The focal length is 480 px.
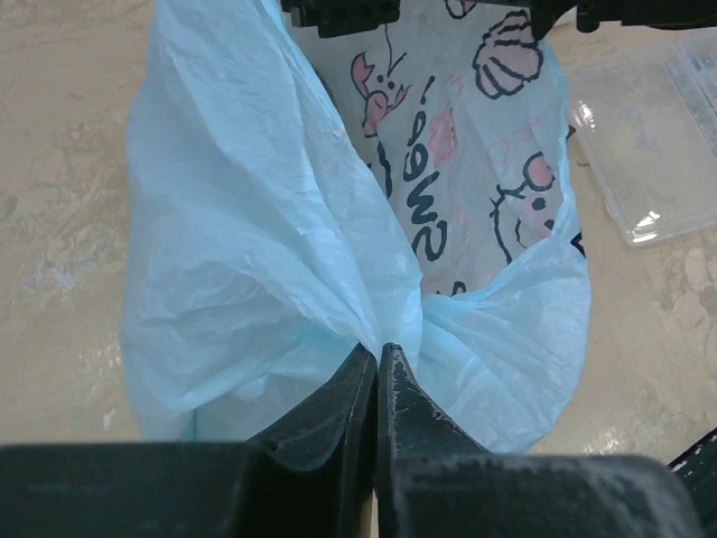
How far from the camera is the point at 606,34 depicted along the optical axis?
508mm

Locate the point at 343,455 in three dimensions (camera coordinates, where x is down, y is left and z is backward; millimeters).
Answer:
(27, 2, -71)

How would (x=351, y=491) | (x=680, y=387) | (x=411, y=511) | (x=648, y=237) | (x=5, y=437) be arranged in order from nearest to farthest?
(x=411, y=511) < (x=351, y=491) < (x=5, y=437) < (x=680, y=387) < (x=648, y=237)

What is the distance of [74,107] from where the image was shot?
0.442m

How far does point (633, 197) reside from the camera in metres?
0.438

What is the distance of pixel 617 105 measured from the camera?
47.4 cm

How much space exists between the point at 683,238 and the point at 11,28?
65.1 centimetres

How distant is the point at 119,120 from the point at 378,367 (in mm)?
409

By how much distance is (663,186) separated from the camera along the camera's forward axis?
1.455 ft

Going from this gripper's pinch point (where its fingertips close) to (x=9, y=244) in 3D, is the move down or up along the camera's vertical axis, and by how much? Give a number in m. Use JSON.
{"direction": "up", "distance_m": 0.044}

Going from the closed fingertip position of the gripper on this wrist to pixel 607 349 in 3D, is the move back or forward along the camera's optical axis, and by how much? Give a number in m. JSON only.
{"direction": "forward", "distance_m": 0.239}

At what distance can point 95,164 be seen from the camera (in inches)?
16.69

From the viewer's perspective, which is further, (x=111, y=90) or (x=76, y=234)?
(x=111, y=90)

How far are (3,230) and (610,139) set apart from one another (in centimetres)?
53.9

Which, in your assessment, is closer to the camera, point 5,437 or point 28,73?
point 5,437

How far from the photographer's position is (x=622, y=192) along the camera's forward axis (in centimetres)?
43.9

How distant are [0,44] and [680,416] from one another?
0.672 m

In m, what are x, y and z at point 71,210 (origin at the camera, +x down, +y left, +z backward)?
(-0.047, 0.229, -0.409)

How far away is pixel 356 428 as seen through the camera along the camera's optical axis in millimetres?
86

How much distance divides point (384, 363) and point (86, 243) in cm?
35.4

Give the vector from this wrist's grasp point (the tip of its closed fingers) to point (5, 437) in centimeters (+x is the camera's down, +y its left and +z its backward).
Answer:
(8.9, 24.6, -20.1)

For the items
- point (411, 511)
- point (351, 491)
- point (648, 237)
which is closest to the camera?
point (411, 511)

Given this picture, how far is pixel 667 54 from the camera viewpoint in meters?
0.502

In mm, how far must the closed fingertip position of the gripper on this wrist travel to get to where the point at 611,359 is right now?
317

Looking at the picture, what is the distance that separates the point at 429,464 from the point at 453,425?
5.4cm

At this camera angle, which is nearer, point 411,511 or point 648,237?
point 411,511

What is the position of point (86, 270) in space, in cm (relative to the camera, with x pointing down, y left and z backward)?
(0.1, 20.8, -39.2)
